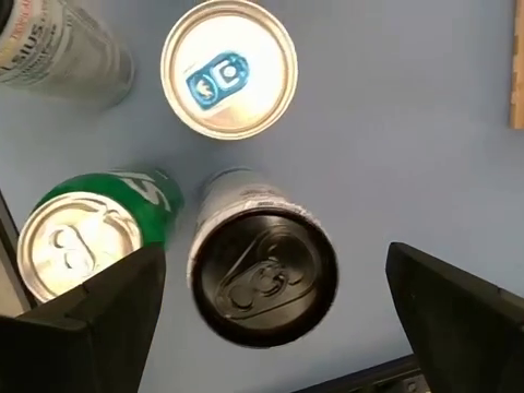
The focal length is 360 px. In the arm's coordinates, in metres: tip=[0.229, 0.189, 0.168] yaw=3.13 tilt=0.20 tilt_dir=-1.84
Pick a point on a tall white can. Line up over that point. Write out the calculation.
Tall white can: at (23, 39)
Where the gripper would land: (273, 242)
Error right in the image ~ -0.082 m
Error up in the image ~ 0.068 m
Image right, in the arm's axes = (cos(yaw), sin(yaw)) = (cos(3.13), sin(3.13)) = (-1.000, 0.012)
Image up, in the arm's axes = (-sin(yaw), cos(yaw)) = (-0.012, -1.000)
Move = error right * image right + error up * image up = -0.082 * (-1.000, 0.012) + 0.068 * (-0.012, -1.000) = (0.081, -0.069) m
Goal = tip + move = (0.229, 0.189) + (0.081, -0.069) = (0.310, 0.120) m
Distance to move = sqrt(0.081**2 + (-0.069)**2) = 0.106 m
Lined up before moving (within 0.02 m)? 0.106 >= 0.02, so no
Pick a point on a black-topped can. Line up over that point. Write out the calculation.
Black-topped can: at (262, 271)
Where the gripper would land: (273, 242)
Error right in the image ~ -0.003 m
Error up in the image ~ -0.010 m
Image right, in the arm's axes = (cos(yaw), sin(yaw)) = (cos(3.13), sin(3.13)) = (-1.000, 0.012)
Image up, in the arm's axes = (-sin(yaw), cos(yaw)) = (-0.012, -1.000)
Move = error right * image right + error up * image up = -0.003 * (-1.000, 0.012) + (-0.010) * (-0.012, -1.000) = (0.003, 0.010) m
Goal = tip + move = (0.229, 0.189) + (0.003, 0.010) = (0.232, 0.199) m
Distance to move = sqrt(0.003**2 + 0.010**2) = 0.010 m
Lined up before moving (within 0.02 m)? 0.010 < 0.02, so yes
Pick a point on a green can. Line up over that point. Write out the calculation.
Green can: at (81, 246)
Where the gripper would land: (273, 242)
Error right in the image ~ -0.076 m
Error up in the image ~ -0.008 m
Image right, in the arm's axes = (cos(yaw), sin(yaw)) = (cos(3.13), sin(3.13)) = (-1.000, 0.012)
Image up, in the arm's axes = (-sin(yaw), cos(yaw)) = (-0.012, -1.000)
Move = error right * image right + error up * image up = -0.076 * (-1.000, 0.012) + (-0.008) * (-0.012, -1.000) = (0.076, 0.007) m
Goal = tip + move = (0.229, 0.189) + (0.076, 0.007) = (0.305, 0.196) m
Distance to move = sqrt(0.076**2 + 0.007**2) = 0.076 m
Lined up before moving (within 0.02 m)? 0.076 >= 0.02, so no
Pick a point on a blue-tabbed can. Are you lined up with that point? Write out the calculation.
Blue-tabbed can: at (228, 67)
Where the gripper would land: (273, 242)
Error right in the image ~ -0.015 m
Error up in the image ~ 0.063 m
Image right, in the arm's axes = (cos(yaw), sin(yaw)) = (cos(3.13), sin(3.13)) = (-1.000, 0.012)
Image up, in the arm's axes = (-sin(yaw), cos(yaw)) = (-0.012, -1.000)
Move = error right * image right + error up * image up = -0.015 * (-1.000, 0.012) + 0.063 * (-0.012, -1.000) = (0.014, -0.063) m
Goal = tip + move = (0.229, 0.189) + (0.014, -0.063) = (0.243, 0.126) m
Distance to move = sqrt(0.014**2 + (-0.063)**2) = 0.065 m
Lined up (within 0.02 m)? 0.065 >= 0.02, so no
